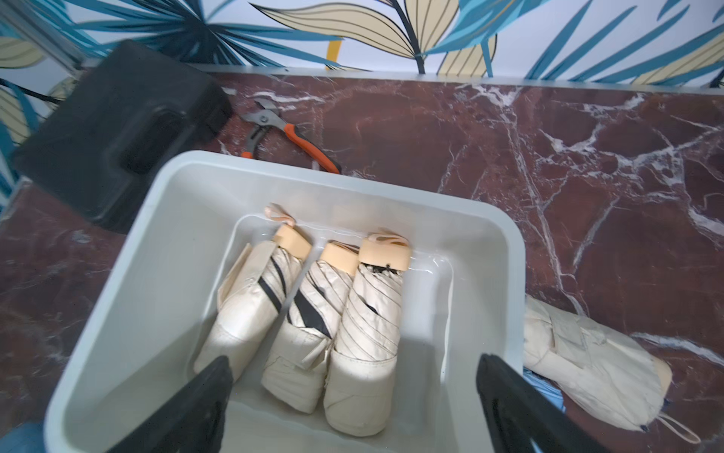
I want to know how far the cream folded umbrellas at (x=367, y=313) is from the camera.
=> About 0.248 m from the camera.
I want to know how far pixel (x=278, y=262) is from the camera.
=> About 0.278 m from the camera.
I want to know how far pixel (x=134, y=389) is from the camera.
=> About 0.209 m from the camera.
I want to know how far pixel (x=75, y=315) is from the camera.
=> About 0.332 m from the camera.
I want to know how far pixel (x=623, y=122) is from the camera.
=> About 0.364 m from the camera.
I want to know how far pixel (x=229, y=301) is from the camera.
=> About 0.264 m from the camera.
